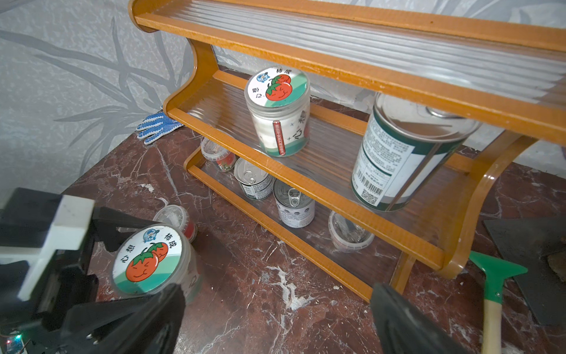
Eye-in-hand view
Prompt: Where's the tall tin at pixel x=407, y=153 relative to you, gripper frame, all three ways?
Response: 10.1 cm right / 3.4 cm up / 8.6 cm forward

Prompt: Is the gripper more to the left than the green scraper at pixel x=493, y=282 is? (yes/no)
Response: yes

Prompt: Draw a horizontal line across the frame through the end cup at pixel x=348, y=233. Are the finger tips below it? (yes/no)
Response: yes

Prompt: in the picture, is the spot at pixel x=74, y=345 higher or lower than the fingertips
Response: lower

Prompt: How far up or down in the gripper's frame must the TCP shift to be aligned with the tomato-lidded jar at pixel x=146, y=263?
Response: 9.7 cm down

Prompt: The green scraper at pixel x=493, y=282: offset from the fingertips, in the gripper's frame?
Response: 31.2 cm right / 16.5 cm down / 13.4 cm forward

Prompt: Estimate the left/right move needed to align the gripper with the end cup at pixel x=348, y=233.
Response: 11.0 cm right

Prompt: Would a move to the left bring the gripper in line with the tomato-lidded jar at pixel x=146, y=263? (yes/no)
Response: yes

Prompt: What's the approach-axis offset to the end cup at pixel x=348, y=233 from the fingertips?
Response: about 17.8 cm

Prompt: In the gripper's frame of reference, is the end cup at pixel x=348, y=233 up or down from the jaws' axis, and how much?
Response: 12.1 cm down

